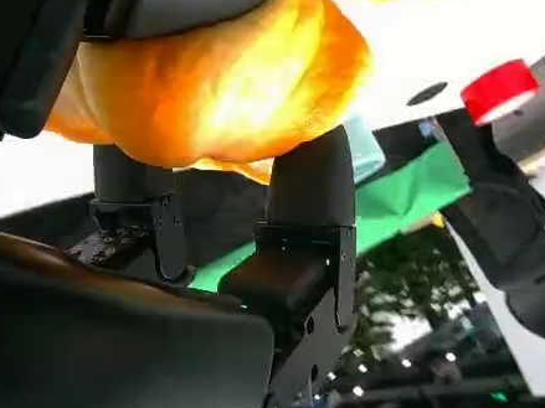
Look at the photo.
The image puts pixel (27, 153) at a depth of 0.35 m.
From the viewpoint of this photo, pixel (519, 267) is 1.31 m away.
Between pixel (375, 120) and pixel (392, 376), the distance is 4.46 m.
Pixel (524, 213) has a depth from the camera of 1.33 m.
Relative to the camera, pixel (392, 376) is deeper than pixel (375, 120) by 3.97 m.
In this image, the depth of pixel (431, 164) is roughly 1.07 m.
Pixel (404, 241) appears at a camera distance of 4.36 m.
